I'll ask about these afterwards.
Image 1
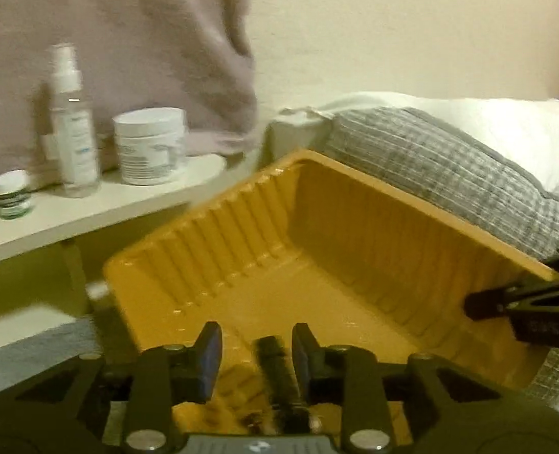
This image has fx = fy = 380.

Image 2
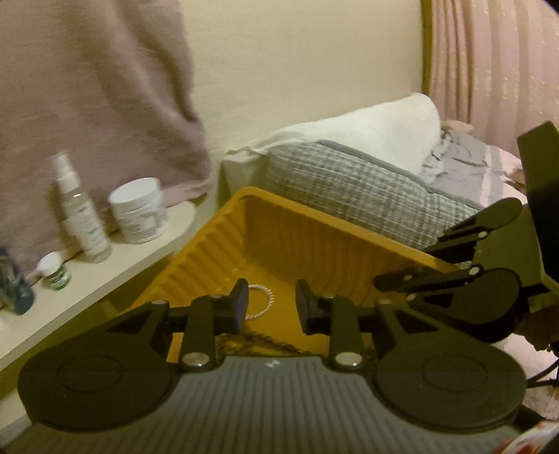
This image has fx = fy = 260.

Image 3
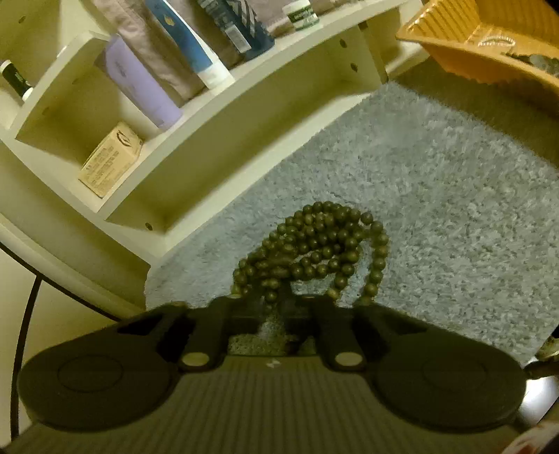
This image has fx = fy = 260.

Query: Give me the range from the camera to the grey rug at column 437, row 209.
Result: 135 mm
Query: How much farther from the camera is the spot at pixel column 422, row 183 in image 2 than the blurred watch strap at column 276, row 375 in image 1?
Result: 98 mm
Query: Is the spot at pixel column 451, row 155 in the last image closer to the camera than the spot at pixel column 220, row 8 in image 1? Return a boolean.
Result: true
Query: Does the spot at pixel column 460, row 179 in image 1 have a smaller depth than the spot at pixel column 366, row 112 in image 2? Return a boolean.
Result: true
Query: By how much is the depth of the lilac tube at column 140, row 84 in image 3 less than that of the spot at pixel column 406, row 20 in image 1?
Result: 380 mm
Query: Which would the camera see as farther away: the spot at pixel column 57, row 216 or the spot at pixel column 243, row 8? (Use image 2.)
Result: the spot at pixel column 243, row 8
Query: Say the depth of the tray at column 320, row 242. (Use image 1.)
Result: 343 mm
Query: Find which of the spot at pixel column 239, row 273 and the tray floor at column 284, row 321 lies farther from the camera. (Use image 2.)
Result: the spot at pixel column 239, row 273
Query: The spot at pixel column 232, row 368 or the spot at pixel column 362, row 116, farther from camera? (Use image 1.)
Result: the spot at pixel column 362, row 116
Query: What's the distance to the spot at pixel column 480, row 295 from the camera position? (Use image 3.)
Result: 94 mm
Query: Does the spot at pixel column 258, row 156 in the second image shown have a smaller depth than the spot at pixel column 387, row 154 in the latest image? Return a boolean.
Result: false
